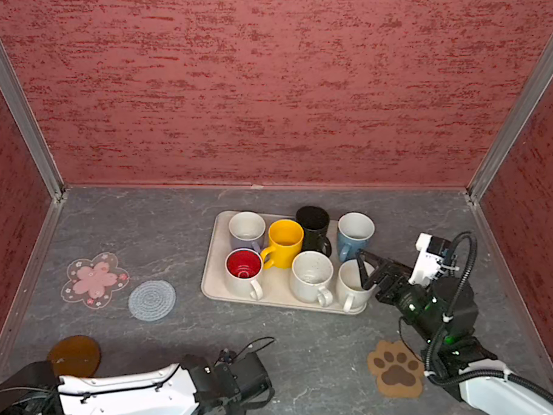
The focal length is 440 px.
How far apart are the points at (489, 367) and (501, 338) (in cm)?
41.7
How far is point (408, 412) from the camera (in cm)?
86.3
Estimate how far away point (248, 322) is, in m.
0.980
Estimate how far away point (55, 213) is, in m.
1.245
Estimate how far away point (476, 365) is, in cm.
61.9
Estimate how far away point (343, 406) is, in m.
0.865
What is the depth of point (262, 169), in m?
1.222
